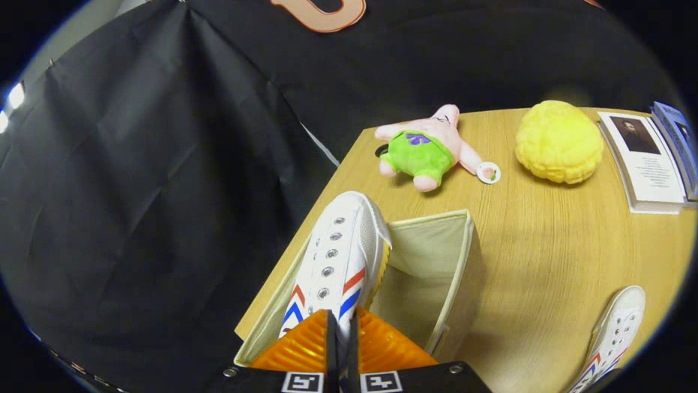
<question>What's the range from the camera to pixel (495, 247)?
1. 32.5 centimetres
2. 21.6 centimetres
3. 49.0 centimetres
4. 14.3 centimetres</question>
<answer>1</answer>
<question>Check if pixel (552, 212) is closer to camera than pixel (399, 205).
1. No
2. Yes</question>
<answer>2</answer>
<question>What is the true 3D distance from pixel (431, 227) to the open box @ (449, 255)?
1. 7.3 centimetres
2. 3.8 centimetres</question>
<answer>1</answer>
<question>Pixel (492, 94) — depth?
1. 34.5 centimetres
2. 102.8 centimetres
3. 59.5 centimetres</question>
<answer>3</answer>
<question>How far does the camera sit from pixel (452, 319)?
1. 15.7 centimetres
2. 1.9 centimetres
3. 7.8 centimetres
4. 3.9 centimetres</question>
<answer>1</answer>
